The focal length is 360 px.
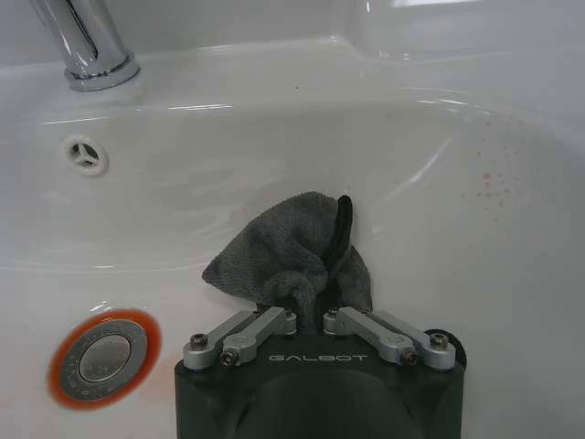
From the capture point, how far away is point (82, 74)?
23.4cm

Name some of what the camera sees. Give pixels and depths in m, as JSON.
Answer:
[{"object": "grey towel", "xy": [292, 257], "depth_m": 0.206}, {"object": "faucet", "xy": [87, 41], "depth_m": 0.227}, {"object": "drain", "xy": [103, 358], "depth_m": 0.241}]

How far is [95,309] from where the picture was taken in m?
0.261

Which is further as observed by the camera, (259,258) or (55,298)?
(55,298)

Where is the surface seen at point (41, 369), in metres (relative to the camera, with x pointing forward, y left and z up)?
(0.238, 0.166, -0.100)

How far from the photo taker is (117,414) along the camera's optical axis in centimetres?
22.0

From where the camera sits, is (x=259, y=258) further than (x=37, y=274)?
No

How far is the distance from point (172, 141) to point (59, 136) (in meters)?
0.069

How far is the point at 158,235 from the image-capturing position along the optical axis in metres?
0.269

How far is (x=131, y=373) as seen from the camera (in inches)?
9.23

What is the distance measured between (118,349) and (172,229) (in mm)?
91

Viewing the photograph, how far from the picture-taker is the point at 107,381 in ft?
0.760

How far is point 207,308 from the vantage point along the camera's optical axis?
0.836ft

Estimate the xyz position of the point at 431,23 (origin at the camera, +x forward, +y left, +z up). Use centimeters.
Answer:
(24.6, -10.1, 13.8)

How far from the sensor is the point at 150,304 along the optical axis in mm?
261

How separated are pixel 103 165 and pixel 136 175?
21 millimetres

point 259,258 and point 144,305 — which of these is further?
point 144,305

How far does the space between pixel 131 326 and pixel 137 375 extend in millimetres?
35
